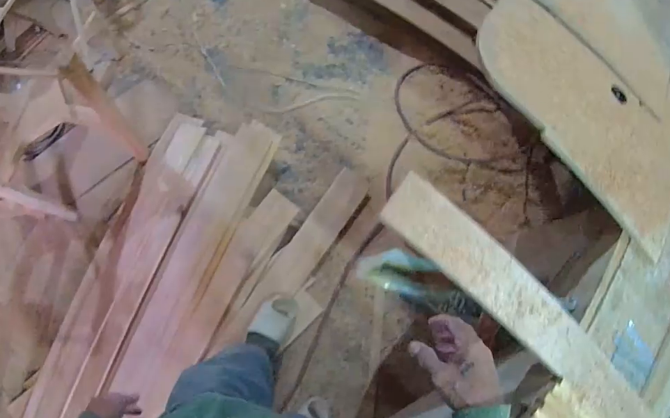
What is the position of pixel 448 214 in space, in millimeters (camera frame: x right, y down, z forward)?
(164, 4, 605)

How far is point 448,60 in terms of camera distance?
147.8 centimetres

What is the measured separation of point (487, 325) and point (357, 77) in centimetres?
97.9

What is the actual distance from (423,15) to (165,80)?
978 mm

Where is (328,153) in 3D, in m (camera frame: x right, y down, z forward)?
(-0.018, -0.181, 1.406)

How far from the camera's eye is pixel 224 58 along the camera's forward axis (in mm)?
1447

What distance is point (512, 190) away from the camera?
144.7 centimetres

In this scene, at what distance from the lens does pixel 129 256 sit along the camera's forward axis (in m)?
1.197

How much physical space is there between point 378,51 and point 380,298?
0.888 m

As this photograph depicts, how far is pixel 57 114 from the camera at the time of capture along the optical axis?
3.376 feet

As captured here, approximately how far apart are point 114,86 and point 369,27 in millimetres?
975

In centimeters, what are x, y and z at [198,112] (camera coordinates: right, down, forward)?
(-45.0, -33.9, 138.3)

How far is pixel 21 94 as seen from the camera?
1026mm

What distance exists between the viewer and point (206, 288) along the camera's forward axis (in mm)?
1197

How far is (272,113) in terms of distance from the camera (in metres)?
1.410

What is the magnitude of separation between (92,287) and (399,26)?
1414 millimetres

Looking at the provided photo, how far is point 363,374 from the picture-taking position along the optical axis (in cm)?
126.7

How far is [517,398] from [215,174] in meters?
1.026
